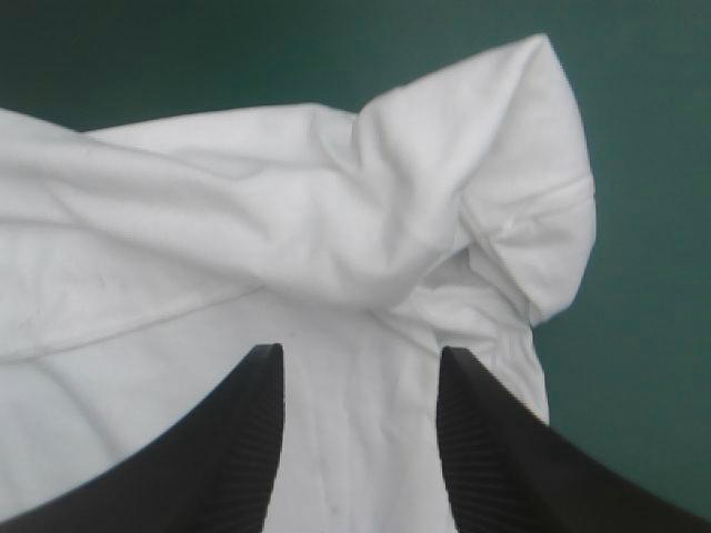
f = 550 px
Question: How far is the point at 62,375 from where the picture was taken? Roughly is fine.
Answer: Approximately 0.32 m.

Question: Range to the point at 246,24? Roughly is fine.
Answer: 0.32 m, roughly.

Question: From the viewpoint of this shot, is the point at 657,107 under 0.38 m away?
Answer: yes

Question: What's the distance from my viewpoint to the point at 308,295? Roughly is fine.
Answer: 0.29 m from the camera.

Question: How far into the scene is the point at 623,227, counting from the camera? Roughly is fine.
Answer: Roughly 0.27 m from the viewpoint.

Question: I'm checking: the point at 584,172 further than 0.4 m from the camera?
Answer: no

